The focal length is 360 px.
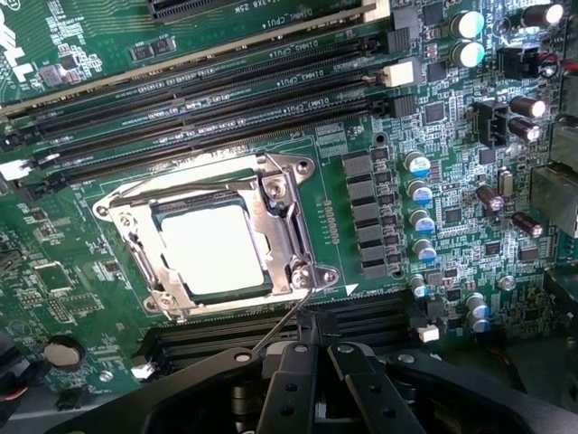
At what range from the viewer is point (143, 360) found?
0.595 feet

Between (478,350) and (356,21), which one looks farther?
(478,350)

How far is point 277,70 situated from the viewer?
0.426ft

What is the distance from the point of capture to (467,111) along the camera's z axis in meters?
0.134

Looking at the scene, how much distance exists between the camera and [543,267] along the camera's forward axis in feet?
0.539

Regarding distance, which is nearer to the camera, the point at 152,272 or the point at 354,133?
the point at 354,133

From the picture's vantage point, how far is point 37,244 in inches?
6.84

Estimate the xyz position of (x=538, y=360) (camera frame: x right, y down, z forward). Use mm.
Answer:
(125, 70, 176)

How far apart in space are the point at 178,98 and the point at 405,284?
13.1 cm

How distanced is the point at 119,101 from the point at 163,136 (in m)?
0.021

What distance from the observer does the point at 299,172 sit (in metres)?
0.148

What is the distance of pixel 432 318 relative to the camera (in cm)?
17.6

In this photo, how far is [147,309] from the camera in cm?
18.9

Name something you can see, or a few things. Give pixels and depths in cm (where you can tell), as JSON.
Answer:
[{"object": "green motherboard", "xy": [72, 261], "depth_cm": 17.8}, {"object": "thin wire lever", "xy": [284, 319]}]

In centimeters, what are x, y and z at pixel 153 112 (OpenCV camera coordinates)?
(-5.3, -4.3, 13.9)

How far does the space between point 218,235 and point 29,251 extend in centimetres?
10.1

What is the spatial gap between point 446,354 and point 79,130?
0.208 metres

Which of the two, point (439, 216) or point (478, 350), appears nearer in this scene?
point (439, 216)
